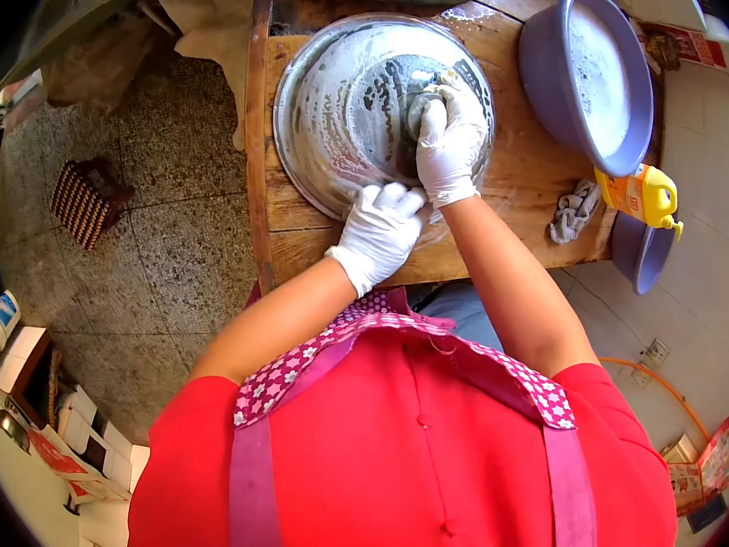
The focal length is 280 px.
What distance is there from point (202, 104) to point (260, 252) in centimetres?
85.6

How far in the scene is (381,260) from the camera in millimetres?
318

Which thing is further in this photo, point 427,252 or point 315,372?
point 427,252

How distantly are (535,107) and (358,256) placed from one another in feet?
1.320

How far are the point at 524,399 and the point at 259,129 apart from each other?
39.0cm

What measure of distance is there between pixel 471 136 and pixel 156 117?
3.783ft

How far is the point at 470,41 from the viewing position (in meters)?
0.303

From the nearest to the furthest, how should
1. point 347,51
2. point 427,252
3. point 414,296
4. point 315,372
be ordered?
point 315,372
point 347,51
point 427,252
point 414,296

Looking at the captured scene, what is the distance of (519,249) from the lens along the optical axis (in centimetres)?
24.9

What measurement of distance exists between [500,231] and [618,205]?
20.63 inches

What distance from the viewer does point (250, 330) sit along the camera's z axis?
0.852 feet

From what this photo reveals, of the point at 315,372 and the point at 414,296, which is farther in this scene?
the point at 414,296

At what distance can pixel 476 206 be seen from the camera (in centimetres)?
27.0

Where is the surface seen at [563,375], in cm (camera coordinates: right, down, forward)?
(15.9, 8.2, 17.2)

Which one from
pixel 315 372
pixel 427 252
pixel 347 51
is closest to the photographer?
pixel 315 372

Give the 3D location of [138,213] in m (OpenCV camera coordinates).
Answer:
(-0.979, -0.253, 0.900)

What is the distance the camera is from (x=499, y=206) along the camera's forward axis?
44.6cm

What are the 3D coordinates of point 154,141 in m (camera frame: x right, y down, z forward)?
(-0.835, -0.517, 0.783)

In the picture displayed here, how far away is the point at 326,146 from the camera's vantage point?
289mm

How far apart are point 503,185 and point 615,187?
31.5 cm

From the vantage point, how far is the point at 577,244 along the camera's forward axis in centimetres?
55.3

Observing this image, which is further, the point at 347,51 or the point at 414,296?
the point at 414,296

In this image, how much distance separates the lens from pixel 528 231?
495 mm
